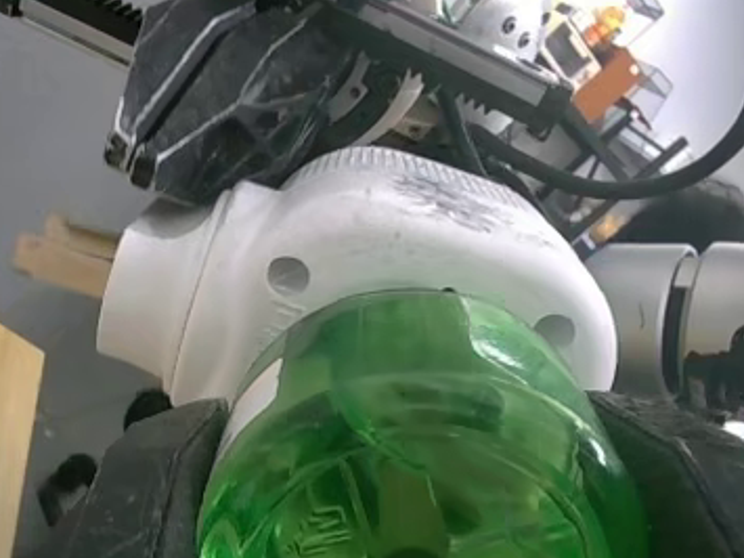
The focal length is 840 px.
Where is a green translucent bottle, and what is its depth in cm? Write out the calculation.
Pixel: (422, 527)
Edges: (200, 519), (644, 519)
Span in pixels = 644 - 200 = 444 px
Real span: about 4.1 cm
Distance = focal length * real span / span in pixels = 840 * 4.1 / 444 = 7.8 cm
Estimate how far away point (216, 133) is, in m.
0.119
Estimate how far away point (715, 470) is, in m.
0.073
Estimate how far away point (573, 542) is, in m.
0.076
